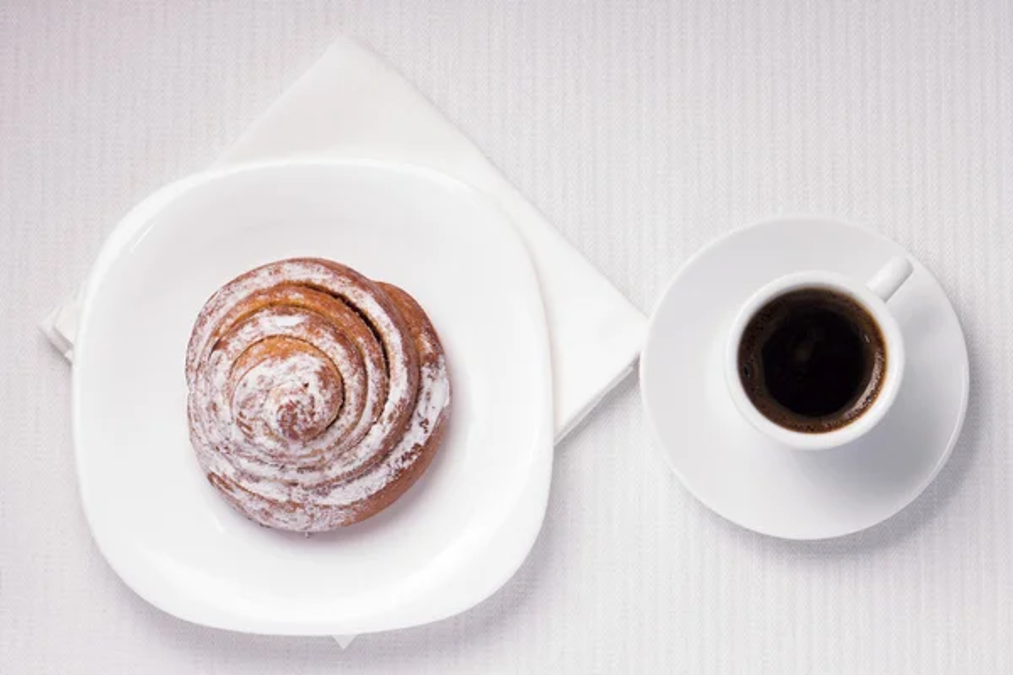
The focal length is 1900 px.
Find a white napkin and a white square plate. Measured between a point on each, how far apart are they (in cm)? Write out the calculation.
White napkin: pixel (427, 140), depth ≈ 76.7 cm
White square plate: pixel (154, 419), depth ≈ 75.9 cm
Gap across the image ≈ 15.7 cm
Depth gap = 76.7 - 75.9 = 0.8 cm
Distance = √(gap across the image² + depth gap²) = √(15.7² + 0.8²) = 15.7 cm
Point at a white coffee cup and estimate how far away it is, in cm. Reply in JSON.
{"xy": [878, 314], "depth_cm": 70.3}
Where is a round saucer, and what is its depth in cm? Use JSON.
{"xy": [752, 454], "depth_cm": 75.1}
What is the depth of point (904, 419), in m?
0.744
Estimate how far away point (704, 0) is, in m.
0.787
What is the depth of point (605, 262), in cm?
78.0
